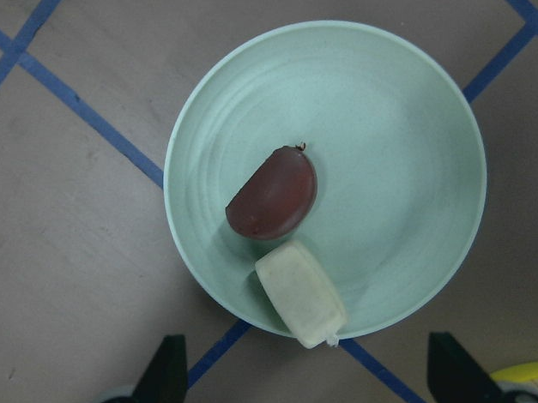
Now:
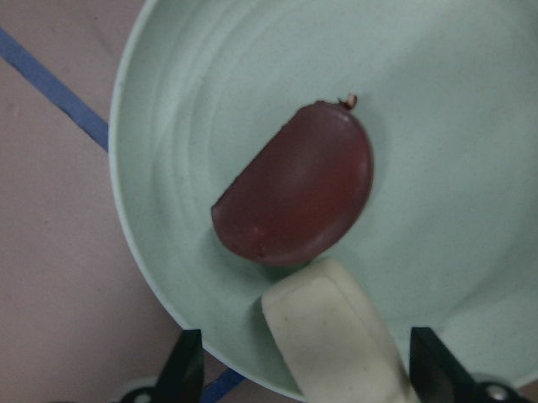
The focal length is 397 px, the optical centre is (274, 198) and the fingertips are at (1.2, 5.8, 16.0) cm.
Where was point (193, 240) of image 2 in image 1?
[209, 235]
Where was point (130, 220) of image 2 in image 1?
[174, 220]
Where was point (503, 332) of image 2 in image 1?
[402, 283]
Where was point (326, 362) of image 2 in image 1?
[295, 296]
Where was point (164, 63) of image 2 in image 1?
[196, 126]
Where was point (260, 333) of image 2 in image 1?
[253, 295]
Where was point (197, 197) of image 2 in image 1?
[211, 207]
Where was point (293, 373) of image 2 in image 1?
[275, 306]
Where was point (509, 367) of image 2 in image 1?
[405, 303]
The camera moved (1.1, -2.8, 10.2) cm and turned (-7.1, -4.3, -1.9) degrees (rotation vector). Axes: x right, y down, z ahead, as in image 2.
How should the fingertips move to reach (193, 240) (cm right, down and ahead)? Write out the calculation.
In image 1: (209, 235)
Lens distortion: small
Without the rotation = (209, 235) rotated by (7.1, 4.3, 1.9) degrees = (239, 184)
Disparity in y = 184 - 240 = -56 px
Pixels from centre = 184 - 198 = -14 px
Depth = (focal length × move down - pixels from centre × move ahead) / disparity = (397 × (-2.8) - (-14) × 10.2) / (-56) = (-1111.6 - (-142.8)) / (-56) = -968.8 / (-56) = 17.3 cm
Right of the camera = (x - centre x) × depth / focal length = (193 - 274) × 17.3 / 397 = -3.5 cm
Down from the camera = (y - centre y) × depth / focal length = (240 - 198) × 17.3 / 397 = 1.8 cm
Offset = (right, down, depth) - fingertips = (-3.5, 1.8, 17.3) - (1.2, 5.8, 16.0) = (-4.7, -4.0, 1.3) cm
Between the fingers? no
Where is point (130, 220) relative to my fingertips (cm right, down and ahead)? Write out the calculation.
In image 1: (174, 220)
Lens distortion: small
Without the rotation = (174, 220) rotated by (7.1, 4.3, 1.9) degrees = (205, 168)
Disparity in x = 205 - 130 = 75 px
Pixels from centre = 205 - 274 = -69 px
Depth = (focal length × move right - pixels from centre × move ahead) / disparity = (397 × 1.1 - (-69) × 10.2) / 75 = (436.7 - (-703.8)) / 75 = 1140.5 / 75 = 15.2 cm
Right of the camera = (x - centre x) × depth / focal length = (130 - 274) × 15.2 / 397 = -5.5 cm
Down from the camera = (y - centre y) × depth / focal length = (220 - 198) × 15.2 / 397 = 0.8 cm
Offset = (right, down, depth) - fingertips = (-5.5, 0.8, 15.2) - (1.2, 5.8, 16.0) = (-6.7, -5.0, -0.8) cm
Between the fingers? no
